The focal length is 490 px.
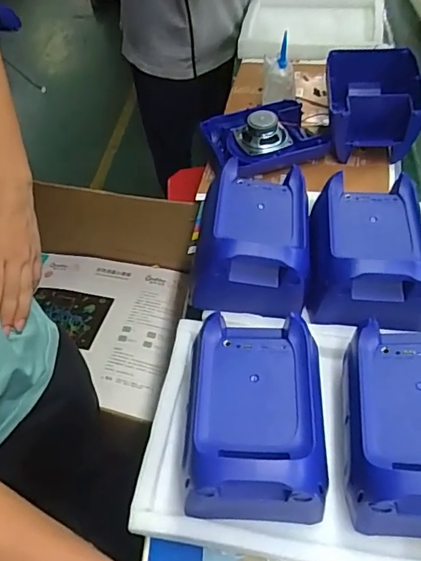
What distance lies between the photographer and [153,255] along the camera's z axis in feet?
3.854

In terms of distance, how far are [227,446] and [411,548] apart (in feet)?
0.750

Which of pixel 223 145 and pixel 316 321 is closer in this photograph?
pixel 316 321

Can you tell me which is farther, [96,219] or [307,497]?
[96,219]

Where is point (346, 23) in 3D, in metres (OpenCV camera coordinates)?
(0.382, -0.718, 1.385)

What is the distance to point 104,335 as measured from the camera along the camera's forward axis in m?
1.094

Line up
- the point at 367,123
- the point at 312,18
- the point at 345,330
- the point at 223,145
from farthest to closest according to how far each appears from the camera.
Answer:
the point at 312,18
the point at 223,145
the point at 367,123
the point at 345,330

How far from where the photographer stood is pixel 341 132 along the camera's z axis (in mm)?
934

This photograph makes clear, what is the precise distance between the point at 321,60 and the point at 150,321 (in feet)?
2.494

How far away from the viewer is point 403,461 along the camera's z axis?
1.629 ft

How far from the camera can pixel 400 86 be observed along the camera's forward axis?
37.47 inches

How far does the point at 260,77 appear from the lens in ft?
3.995

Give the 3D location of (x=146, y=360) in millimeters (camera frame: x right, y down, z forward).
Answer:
(-137, 171, 1051)

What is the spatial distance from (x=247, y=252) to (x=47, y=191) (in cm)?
62.0

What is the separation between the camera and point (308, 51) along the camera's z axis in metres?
1.204

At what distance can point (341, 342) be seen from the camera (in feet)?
2.245

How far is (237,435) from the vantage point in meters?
0.532

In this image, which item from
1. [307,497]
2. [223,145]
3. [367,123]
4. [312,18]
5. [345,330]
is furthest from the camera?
[312,18]

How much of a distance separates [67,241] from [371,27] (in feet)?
3.333

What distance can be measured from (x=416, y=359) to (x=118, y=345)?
0.678 m

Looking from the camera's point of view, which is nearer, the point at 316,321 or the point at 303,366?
the point at 303,366

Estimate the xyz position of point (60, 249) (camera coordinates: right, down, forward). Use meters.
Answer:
(-0.384, -0.079, 1.263)

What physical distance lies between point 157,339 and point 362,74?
0.698 meters
